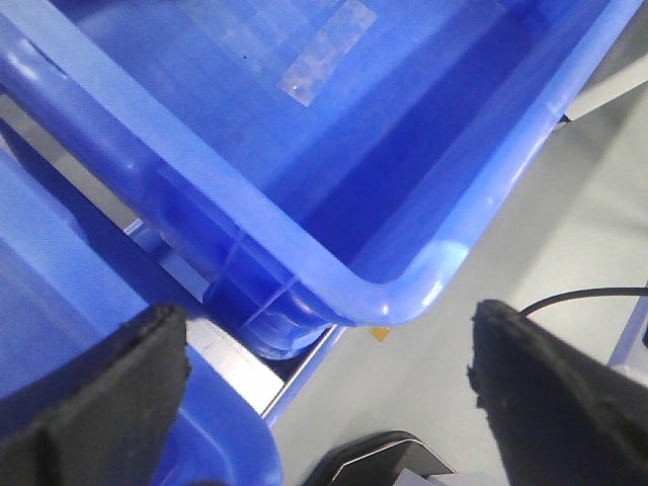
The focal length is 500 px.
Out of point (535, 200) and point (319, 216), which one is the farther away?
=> Point (535, 200).
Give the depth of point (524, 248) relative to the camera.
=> 126.4 cm.
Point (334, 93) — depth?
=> 39.7 cm.
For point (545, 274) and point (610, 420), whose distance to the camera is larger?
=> Point (545, 274).
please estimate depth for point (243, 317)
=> 26.7 cm.
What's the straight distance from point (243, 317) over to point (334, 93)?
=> 20.7 cm.
